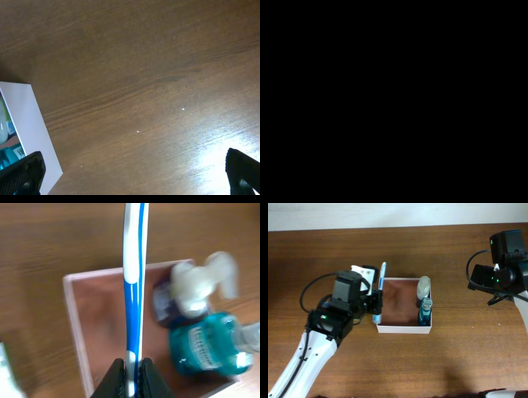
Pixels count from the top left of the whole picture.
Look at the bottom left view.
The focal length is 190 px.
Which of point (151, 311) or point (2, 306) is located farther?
point (151, 311)

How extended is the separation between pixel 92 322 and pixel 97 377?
0.283 ft

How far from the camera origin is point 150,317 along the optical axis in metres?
0.340

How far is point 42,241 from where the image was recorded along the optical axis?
0.333 meters

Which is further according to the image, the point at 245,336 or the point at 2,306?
the point at 2,306

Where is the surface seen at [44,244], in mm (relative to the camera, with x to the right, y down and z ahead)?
(-151, -98, 332)

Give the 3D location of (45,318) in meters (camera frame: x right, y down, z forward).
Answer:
(-0.131, 0.028, 0.292)

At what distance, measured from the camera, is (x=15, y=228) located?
0.328 m

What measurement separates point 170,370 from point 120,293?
0.526ft

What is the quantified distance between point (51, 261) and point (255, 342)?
1.046 feet

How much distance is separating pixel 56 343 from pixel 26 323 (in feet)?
0.176

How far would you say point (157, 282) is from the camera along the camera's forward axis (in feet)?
1.089

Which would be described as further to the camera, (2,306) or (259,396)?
(259,396)

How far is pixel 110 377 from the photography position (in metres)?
0.073

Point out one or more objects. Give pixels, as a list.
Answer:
- toothbrush (134, 267)

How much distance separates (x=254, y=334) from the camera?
179 millimetres

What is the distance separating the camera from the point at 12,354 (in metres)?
0.264

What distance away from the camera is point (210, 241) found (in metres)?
0.454
